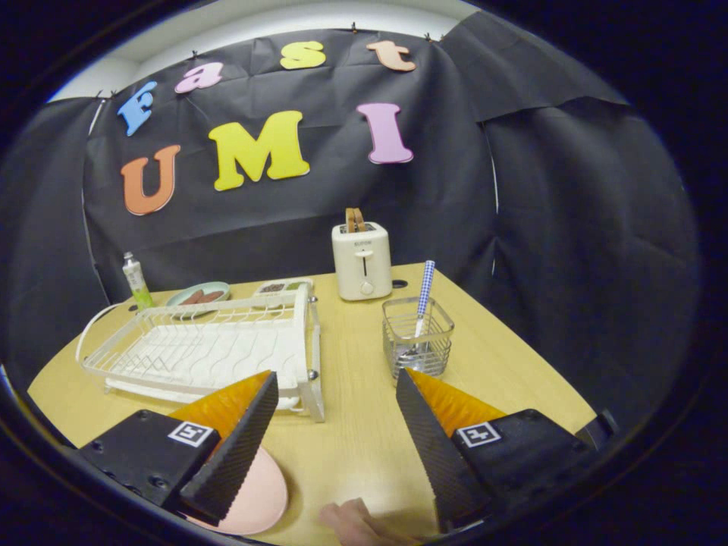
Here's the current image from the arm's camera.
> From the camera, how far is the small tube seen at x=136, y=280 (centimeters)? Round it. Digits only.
46
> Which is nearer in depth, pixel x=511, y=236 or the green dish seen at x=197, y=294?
green dish seen at x=197, y=294
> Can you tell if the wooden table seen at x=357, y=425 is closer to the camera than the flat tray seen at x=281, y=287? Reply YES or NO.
YES
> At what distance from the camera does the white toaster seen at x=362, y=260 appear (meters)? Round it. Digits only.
0.51
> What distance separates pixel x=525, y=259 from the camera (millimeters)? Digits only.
737
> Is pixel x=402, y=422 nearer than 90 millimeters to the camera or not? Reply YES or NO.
NO
